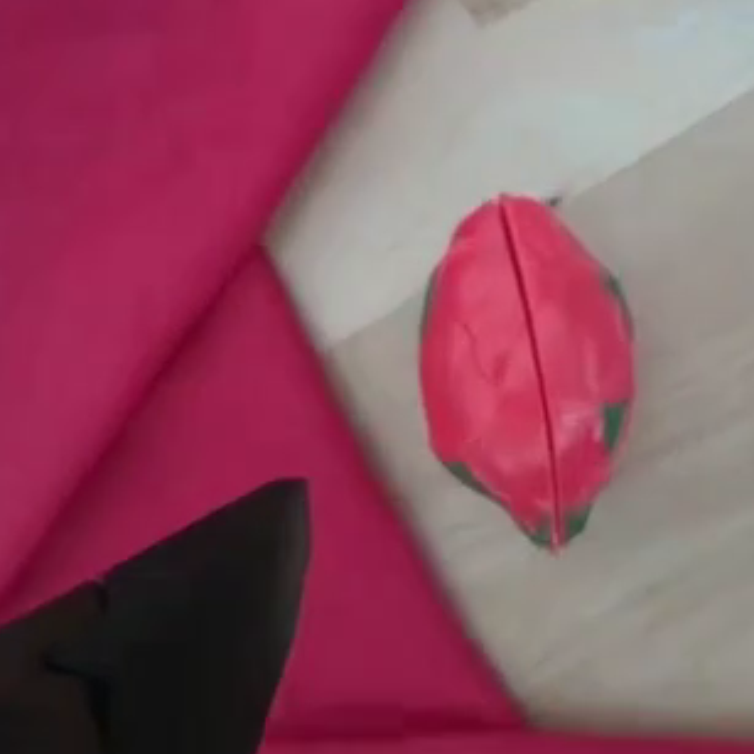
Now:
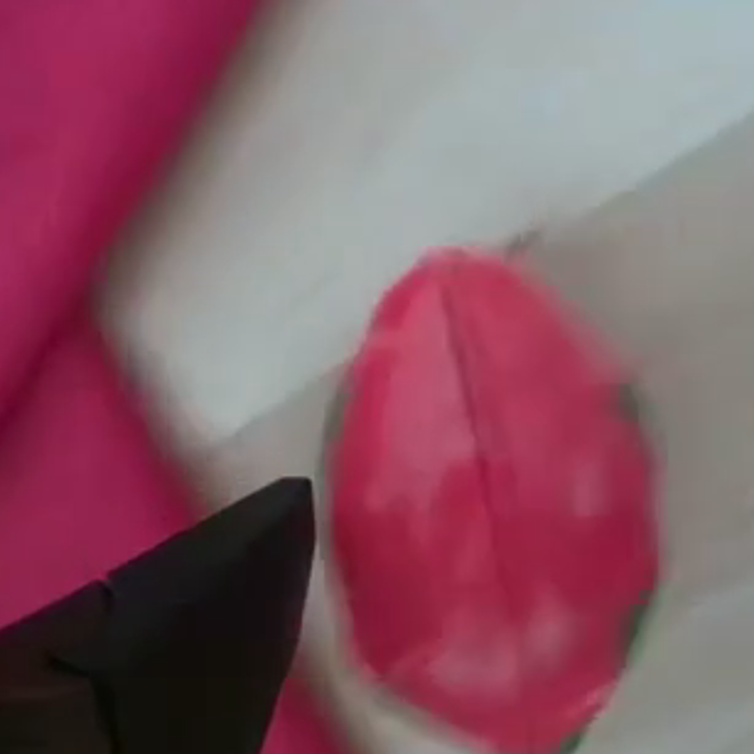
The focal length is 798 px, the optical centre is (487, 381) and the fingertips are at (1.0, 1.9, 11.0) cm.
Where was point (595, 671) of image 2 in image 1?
[597, 453]
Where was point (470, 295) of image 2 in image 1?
[520, 220]
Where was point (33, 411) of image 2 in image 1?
[225, 311]
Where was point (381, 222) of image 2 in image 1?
[457, 187]
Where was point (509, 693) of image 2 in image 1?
[534, 466]
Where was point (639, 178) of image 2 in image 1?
[635, 157]
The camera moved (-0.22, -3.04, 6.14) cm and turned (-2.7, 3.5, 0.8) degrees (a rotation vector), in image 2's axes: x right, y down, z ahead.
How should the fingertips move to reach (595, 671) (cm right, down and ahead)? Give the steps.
Same point in image 1: (597, 453)
Lens distortion: small
Without the rotation = (597, 453) rotated by (2.7, -3.5, -0.8) degrees = (548, 414)
Shift in y = 414 - 671 = -257 px
Pixels from centre = 414 - 381 = 33 px
Depth = (focal length * move down - pixels from centre * move ahead) / shift = (798 * (-3.04) - 33 * 6.14) / (-257) = (-2425.92 - 202.62) / (-257) = -2628.54 / (-257) = 10.2 cm
Right of the camera = (x - centre x) * depth / focal length = (595 - 487) * 10.2 / 798 = 1.4 cm
Down from the camera = (y - centre y) * depth / focal length = (671 - 381) * 10.2 / 798 = 3.7 cm
Offset = (right, down, depth) - fingertips = (1.4, 3.7, 10.2) - (1.0, 1.9, 11.0) = (0.4, 1.8, -0.8) cm
Is that point where the fingertips would close? maybe
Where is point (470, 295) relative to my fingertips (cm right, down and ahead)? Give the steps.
Same point in image 1: (520, 220)
Lens distortion: small
Without the rotation = (520, 220) rotated by (2.7, -3.5, -0.8) degrees = (469, 180)
Shift in y = 180 - 295 = -115 px
Pixels from centre = 180 - 381 = -201 px
Depth = (focal length * move down - pixels from centre * move ahead) / shift = (798 * (-3.04) - (-201) * 6.14) / (-115) = (-2425.92 - (-1234.14)) / (-115) = -1191.78 / (-115) = 10.4 cm
Right of the camera = (x - centre x) * depth / focal length = (470 - 487) * 10.4 / 798 = -0.2 cm
Down from the camera = (y - centre y) * depth / focal length = (295 - 381) * 10.4 / 798 = -1.1 cm
Offset = (right, down, depth) - fingertips = (-0.2, -1.1, 10.4) - (1.0, 1.9, 11.0) = (-1.2, -3.0, -0.6) cm
Is that point where the fingertips would close? no
